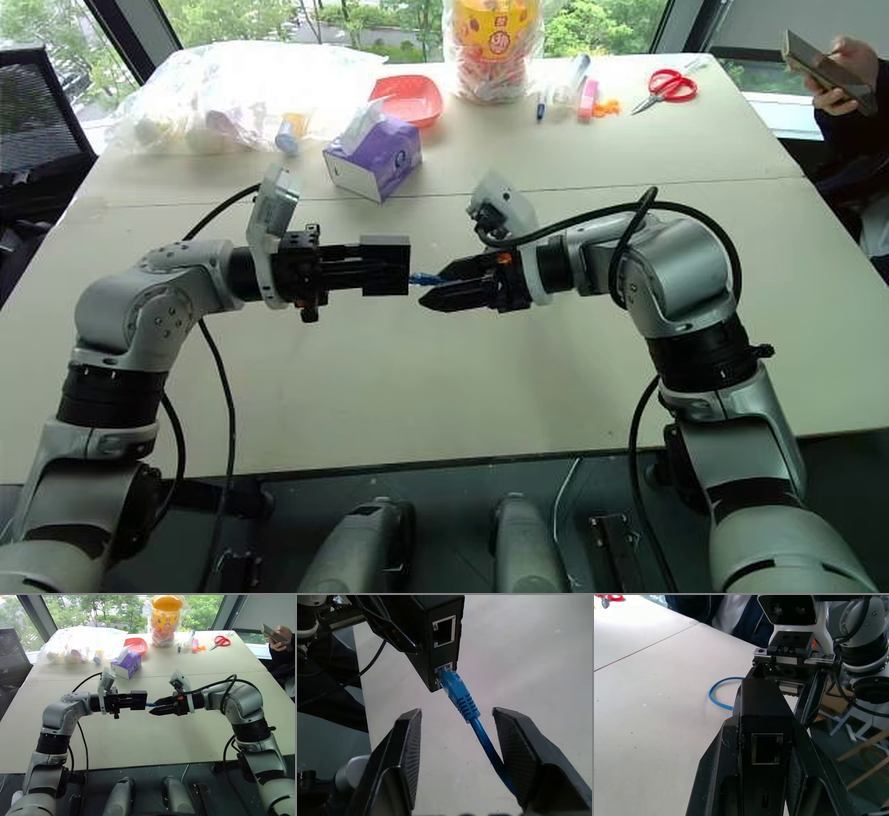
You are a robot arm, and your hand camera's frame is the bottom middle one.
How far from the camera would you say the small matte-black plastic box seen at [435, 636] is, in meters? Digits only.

0.088

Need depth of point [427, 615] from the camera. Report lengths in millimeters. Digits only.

78

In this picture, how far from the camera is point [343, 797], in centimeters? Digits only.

36.0

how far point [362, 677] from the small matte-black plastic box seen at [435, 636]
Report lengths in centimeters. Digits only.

23.3

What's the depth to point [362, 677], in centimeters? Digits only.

28.7

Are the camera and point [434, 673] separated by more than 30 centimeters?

No.

